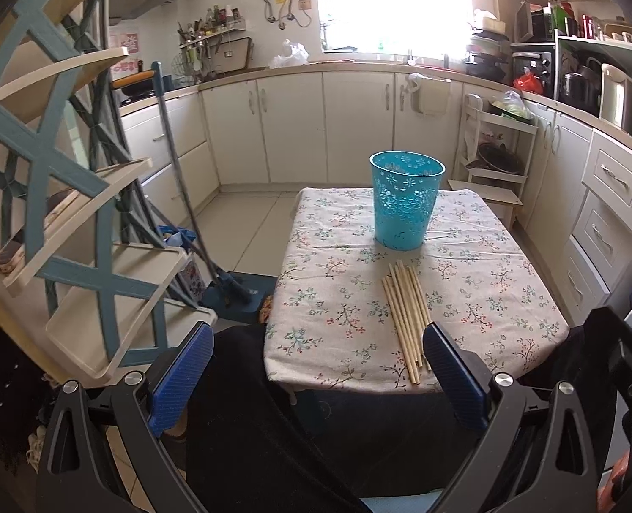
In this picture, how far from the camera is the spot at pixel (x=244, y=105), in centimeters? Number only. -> 126.2
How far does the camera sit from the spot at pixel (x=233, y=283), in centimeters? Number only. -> 85.3
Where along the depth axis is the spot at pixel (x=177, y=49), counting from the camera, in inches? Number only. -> 50.8
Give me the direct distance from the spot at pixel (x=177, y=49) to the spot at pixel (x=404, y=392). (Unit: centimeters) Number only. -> 233.1
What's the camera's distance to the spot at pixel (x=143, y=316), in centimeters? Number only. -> 29.1
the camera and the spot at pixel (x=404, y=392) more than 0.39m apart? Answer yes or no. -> No.
